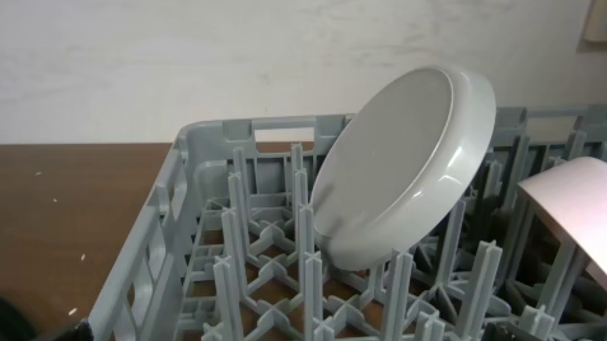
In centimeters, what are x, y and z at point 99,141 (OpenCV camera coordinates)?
(-32.1, -4.5, 64.1)

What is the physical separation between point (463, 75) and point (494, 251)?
0.389 ft

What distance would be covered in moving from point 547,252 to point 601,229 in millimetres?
128

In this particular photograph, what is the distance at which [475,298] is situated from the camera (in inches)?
10.31

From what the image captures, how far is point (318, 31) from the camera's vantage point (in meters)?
0.56

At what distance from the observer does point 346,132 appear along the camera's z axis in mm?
400

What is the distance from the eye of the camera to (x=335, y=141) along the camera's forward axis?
40.7 cm

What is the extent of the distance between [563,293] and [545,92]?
406 millimetres

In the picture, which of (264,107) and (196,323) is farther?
(264,107)

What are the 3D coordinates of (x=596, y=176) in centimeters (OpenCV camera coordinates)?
(18.5, 0.4, 26.6)

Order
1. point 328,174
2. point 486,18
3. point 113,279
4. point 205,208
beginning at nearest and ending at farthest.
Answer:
1. point 113,279
2. point 328,174
3. point 205,208
4. point 486,18

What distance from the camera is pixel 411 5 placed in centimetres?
54.3

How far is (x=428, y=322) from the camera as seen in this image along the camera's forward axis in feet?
0.64

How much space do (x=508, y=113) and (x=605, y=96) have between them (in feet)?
0.82

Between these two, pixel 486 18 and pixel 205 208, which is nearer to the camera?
pixel 205 208

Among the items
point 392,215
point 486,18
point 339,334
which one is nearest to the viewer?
point 392,215

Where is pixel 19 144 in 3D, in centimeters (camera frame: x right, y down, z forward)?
(-45.5, -4.2, 64.5)

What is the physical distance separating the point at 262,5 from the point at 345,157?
28.5 cm

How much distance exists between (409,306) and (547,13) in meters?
0.44

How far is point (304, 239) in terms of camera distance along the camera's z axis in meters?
0.33

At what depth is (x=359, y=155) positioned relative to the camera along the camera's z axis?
34.8 centimetres

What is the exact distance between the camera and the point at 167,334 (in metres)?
0.27
